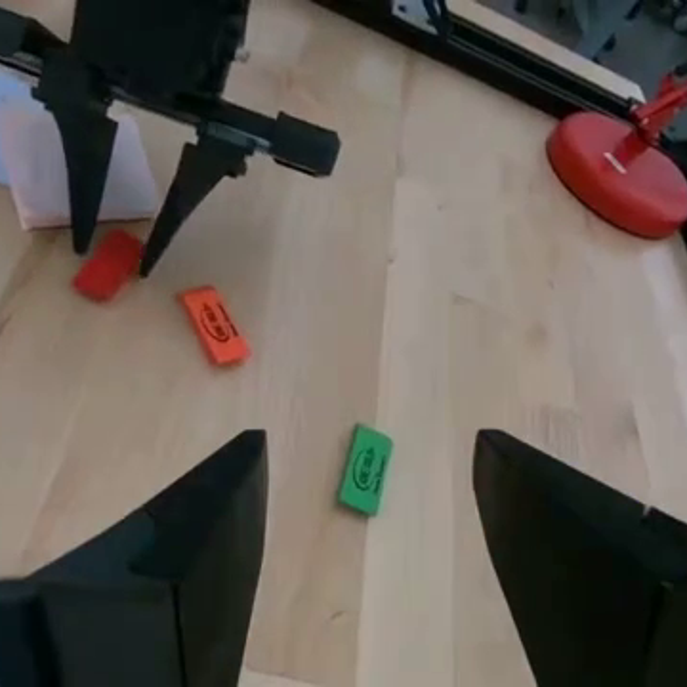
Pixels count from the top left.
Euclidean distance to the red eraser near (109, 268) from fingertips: 24.2 cm
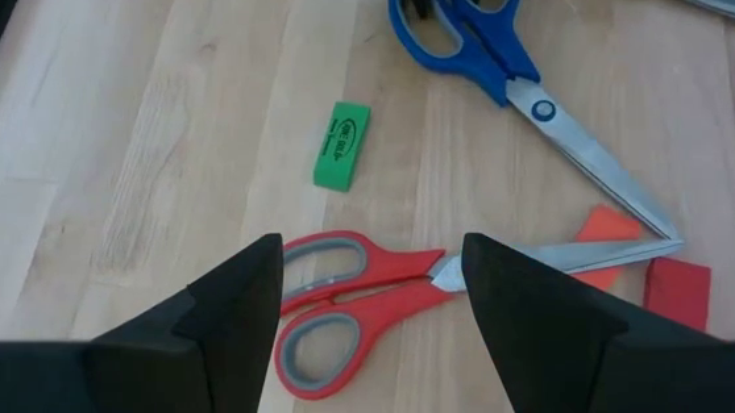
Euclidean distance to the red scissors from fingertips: 9.8 cm
